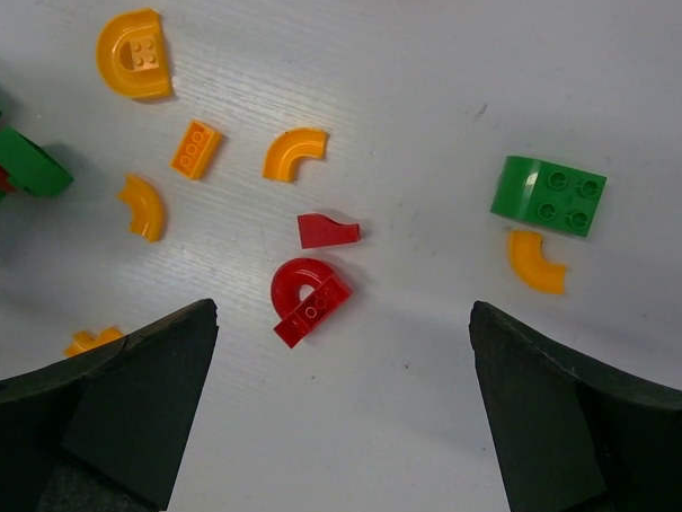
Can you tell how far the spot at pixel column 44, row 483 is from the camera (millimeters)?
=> 71 mm
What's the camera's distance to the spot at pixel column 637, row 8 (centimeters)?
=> 21.5 cm
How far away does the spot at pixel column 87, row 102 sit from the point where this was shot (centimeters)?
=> 27.6 cm
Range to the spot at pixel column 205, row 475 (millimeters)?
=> 298 mm
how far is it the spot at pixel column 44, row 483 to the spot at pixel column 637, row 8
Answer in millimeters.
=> 292 mm
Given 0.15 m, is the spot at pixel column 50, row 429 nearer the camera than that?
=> yes
